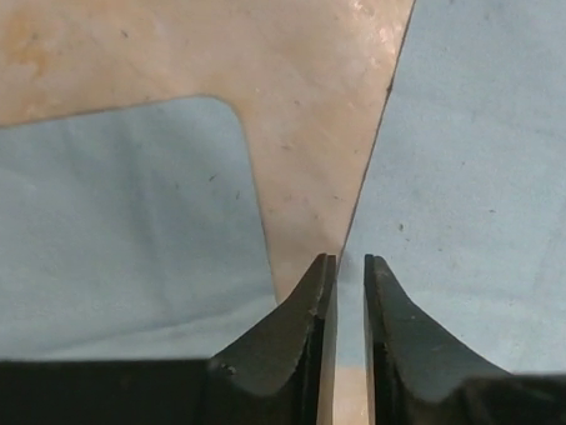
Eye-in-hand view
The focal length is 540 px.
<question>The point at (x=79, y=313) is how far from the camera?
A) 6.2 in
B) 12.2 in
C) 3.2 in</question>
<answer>A</answer>
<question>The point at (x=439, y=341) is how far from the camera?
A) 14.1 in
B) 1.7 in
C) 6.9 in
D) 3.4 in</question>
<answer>D</answer>
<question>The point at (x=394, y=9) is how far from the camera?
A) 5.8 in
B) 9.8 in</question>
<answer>A</answer>
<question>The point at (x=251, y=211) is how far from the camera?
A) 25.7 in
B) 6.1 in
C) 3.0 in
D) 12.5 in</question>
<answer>B</answer>
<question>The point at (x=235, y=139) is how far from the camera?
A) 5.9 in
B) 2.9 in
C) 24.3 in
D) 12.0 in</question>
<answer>A</answer>
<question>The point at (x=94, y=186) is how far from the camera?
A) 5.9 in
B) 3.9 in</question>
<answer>A</answer>
